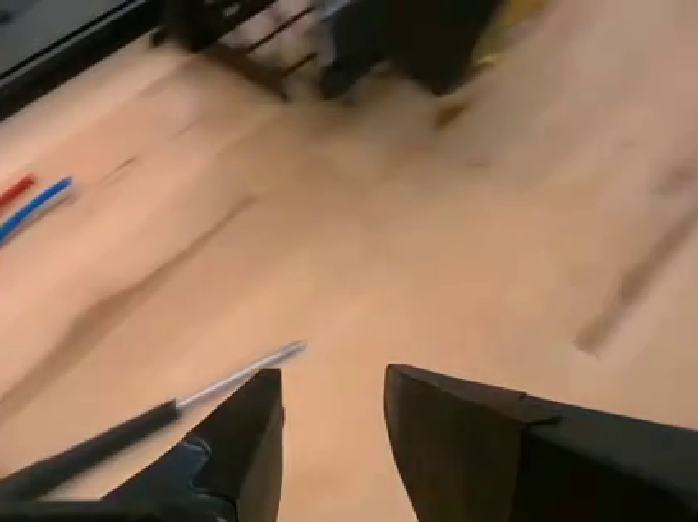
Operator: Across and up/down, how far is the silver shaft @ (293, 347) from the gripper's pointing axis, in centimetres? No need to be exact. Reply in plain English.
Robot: It's 1 cm left and 5 cm down.
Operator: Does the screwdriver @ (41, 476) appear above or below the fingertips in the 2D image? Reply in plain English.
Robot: In the 2D image, the screwdriver @ (41, 476) is below the fingertips.
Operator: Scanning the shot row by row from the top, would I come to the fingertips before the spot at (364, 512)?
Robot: Yes.
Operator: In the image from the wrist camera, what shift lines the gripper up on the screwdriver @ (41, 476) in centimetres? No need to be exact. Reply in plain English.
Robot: Jog 11 cm left and 9 cm down.
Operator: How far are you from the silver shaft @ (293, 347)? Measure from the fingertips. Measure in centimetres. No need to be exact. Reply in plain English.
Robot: Around 13 cm, I'd say.
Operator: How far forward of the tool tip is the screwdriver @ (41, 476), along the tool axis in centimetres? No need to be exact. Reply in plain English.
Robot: Roughly 8 cm ahead of the tips.
